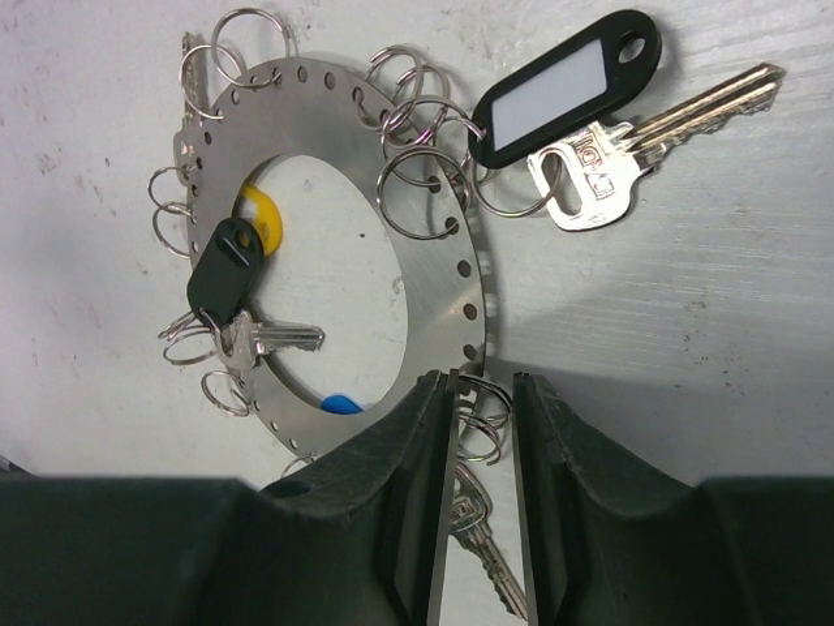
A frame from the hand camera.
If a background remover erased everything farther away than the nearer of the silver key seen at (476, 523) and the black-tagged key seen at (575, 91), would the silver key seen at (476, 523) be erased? Yes
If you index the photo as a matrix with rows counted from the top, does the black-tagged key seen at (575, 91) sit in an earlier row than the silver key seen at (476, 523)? Yes
